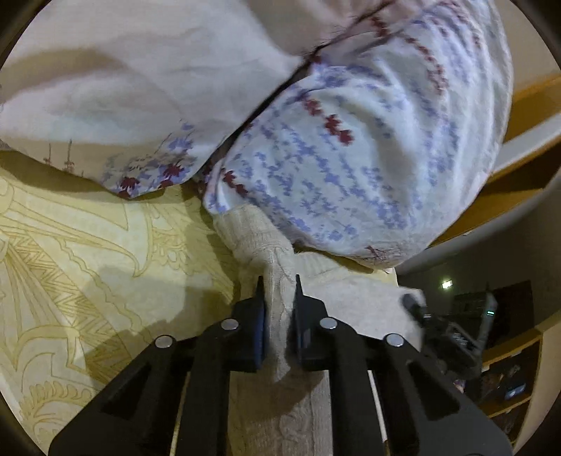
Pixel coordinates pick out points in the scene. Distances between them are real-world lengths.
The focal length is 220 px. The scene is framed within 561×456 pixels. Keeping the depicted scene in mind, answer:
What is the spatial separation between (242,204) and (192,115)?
2.42 inches

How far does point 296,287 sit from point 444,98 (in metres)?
0.151

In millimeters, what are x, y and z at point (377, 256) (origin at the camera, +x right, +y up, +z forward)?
(114, -31, 235)

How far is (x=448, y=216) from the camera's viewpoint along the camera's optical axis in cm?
20.3

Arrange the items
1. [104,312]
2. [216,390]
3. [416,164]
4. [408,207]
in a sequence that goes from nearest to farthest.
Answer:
[216,390] → [104,312] → [416,164] → [408,207]

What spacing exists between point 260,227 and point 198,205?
0.052m

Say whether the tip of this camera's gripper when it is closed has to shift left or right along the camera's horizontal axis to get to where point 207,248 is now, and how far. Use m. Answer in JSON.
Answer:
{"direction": "left", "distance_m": 0.046}

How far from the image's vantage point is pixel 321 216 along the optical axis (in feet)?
0.449

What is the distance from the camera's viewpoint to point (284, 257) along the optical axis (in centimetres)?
11.1

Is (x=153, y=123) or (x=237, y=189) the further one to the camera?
(x=237, y=189)

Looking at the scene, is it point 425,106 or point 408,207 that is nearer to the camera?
point 425,106

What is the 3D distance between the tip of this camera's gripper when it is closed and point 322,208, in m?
0.055

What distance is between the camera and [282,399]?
0.248 feet

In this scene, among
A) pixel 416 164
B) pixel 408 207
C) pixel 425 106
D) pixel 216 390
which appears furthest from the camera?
pixel 408 207

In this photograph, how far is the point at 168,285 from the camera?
4.02 inches

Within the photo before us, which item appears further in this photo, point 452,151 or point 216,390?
point 452,151

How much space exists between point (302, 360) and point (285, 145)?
0.335 feet

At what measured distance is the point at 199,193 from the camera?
14.2cm

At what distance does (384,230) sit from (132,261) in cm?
18.7

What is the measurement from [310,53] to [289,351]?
0.493 ft

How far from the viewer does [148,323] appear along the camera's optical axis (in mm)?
86

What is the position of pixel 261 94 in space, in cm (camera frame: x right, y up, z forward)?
(-0.9, 6.8, 9.4)

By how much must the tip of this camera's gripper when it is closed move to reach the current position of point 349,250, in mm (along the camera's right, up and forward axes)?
(64, 16, 62)

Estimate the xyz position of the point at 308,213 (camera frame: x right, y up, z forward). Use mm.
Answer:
(18, 10, 133)

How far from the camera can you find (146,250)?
9.9cm

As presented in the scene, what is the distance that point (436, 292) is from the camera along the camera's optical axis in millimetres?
2734

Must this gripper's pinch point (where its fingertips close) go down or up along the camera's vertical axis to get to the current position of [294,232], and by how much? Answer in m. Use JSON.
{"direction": "up", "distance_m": 0.034}
